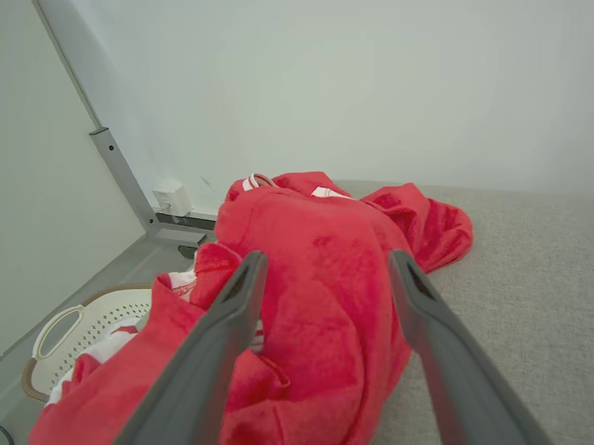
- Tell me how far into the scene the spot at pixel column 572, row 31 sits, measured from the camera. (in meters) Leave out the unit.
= 0.374
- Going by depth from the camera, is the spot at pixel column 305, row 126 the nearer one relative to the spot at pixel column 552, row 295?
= no
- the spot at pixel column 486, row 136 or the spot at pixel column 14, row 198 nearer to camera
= spot at pixel column 486, row 136
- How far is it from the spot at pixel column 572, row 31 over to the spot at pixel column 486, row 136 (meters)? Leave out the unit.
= 0.181
